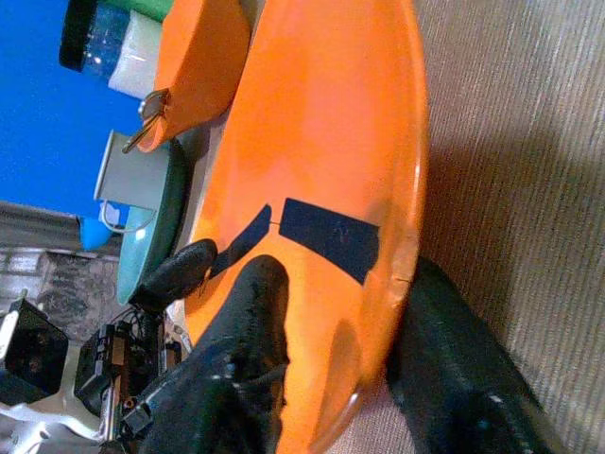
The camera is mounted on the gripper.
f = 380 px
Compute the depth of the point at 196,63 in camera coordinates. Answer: 269 millimeters.
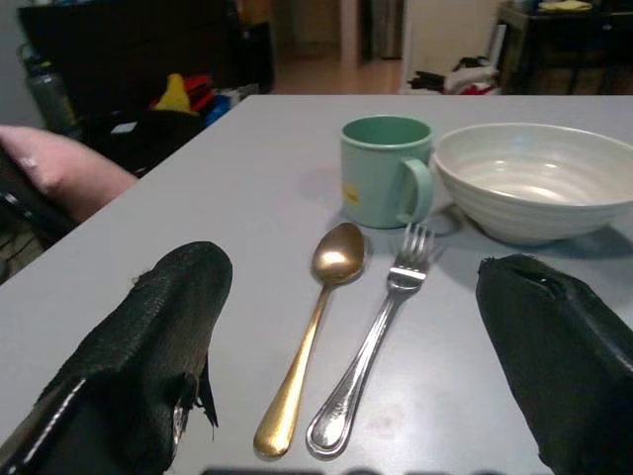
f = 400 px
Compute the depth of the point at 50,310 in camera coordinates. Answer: 292 millimeters.
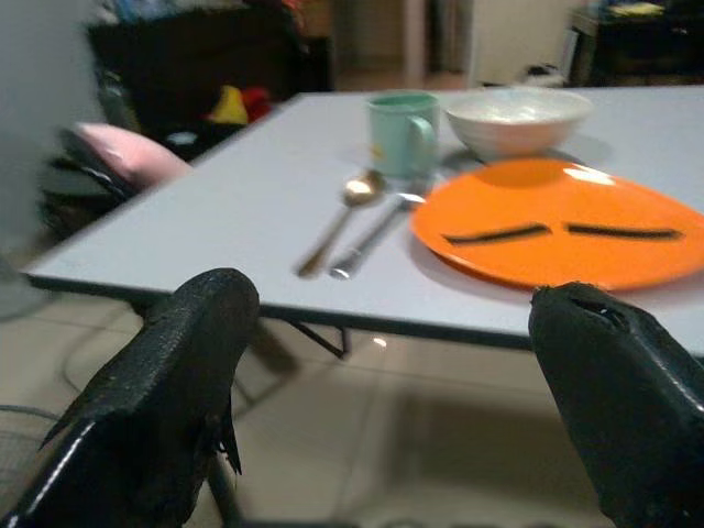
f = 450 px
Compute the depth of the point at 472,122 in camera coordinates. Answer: 461 millimeters.
